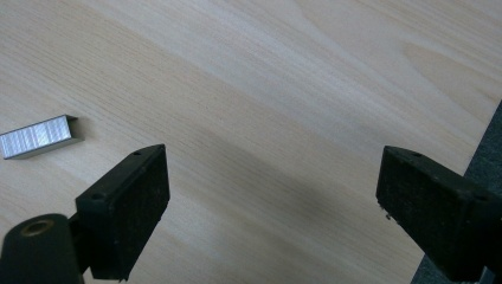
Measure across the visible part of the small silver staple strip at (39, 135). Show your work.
True size ≈ 1.4 cm
Edges: (35, 123), (44, 151)
Size in the image = sqrt((44 - 35)^2 + (151 - 123)^2) = 29 px
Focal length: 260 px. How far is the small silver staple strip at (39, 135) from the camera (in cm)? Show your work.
Distance from the camera = focal length * true size / size in the image = 260 * 1.4 / 29 = 12.6 cm
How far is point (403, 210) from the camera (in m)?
0.08
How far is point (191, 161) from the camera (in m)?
0.13
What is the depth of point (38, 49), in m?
0.14
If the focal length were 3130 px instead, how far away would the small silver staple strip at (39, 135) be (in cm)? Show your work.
Distance from the camera = focal length * true size / size in the image = 3130 * 1.4 / 29 = 151.1 cm
